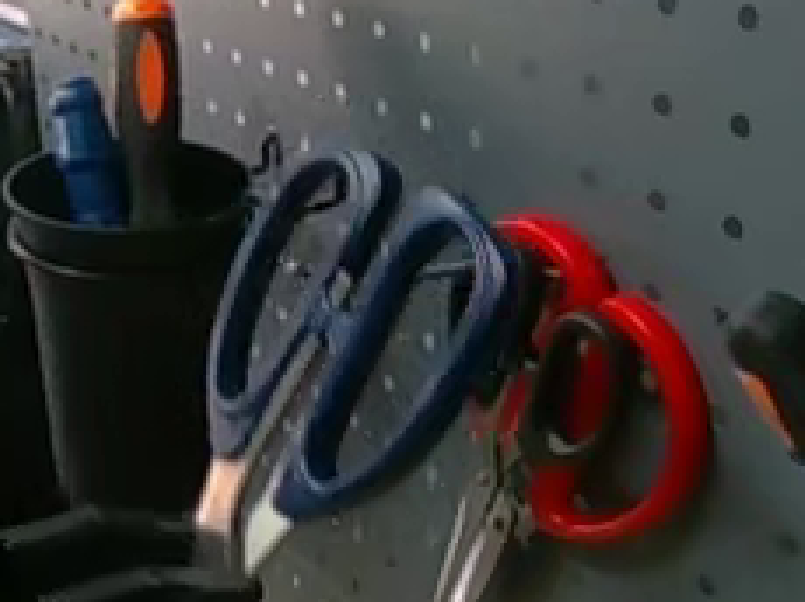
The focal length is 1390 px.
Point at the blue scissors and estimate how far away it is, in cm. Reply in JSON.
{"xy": [306, 386], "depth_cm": 32.3}
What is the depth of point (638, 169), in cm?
33.2
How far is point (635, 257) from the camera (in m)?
0.340
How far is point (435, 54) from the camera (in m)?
0.394
